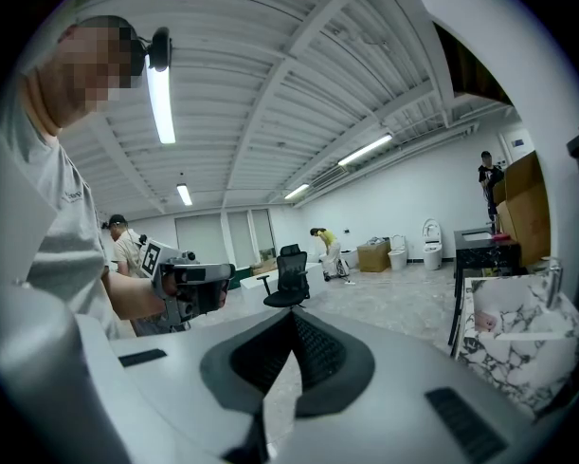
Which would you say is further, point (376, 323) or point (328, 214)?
point (328, 214)

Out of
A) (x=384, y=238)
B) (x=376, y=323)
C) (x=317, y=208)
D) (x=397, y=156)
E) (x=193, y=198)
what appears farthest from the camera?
(x=317, y=208)

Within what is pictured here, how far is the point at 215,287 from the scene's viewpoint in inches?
9.37

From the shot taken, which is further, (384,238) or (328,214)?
(328,214)

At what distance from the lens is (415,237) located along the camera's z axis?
2627 millimetres

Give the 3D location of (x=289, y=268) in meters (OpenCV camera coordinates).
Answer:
(-0.002, 0.536, 2.081)

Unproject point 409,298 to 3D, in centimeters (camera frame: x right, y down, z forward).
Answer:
(167.0, 91.5, 150.7)

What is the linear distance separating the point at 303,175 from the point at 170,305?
3623 millimetres

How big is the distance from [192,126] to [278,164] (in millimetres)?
1924

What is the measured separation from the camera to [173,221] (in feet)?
12.832

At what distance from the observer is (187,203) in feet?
10.180

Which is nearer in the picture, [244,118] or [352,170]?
[244,118]

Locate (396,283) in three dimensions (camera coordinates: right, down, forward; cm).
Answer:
(188.9, 89.7, 207.3)

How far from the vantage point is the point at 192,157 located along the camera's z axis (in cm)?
210.5

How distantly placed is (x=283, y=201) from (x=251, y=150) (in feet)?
9.860

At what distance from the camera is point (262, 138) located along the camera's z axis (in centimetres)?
215.0

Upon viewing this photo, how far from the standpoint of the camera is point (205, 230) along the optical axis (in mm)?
4388

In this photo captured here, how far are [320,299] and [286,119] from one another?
2.940 metres

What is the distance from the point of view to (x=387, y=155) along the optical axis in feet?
9.202

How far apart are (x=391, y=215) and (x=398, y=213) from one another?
187mm

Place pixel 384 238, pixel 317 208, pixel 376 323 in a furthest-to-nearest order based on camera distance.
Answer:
pixel 317 208 > pixel 384 238 > pixel 376 323

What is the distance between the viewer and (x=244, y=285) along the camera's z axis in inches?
84.70

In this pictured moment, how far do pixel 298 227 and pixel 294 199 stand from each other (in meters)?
1.130
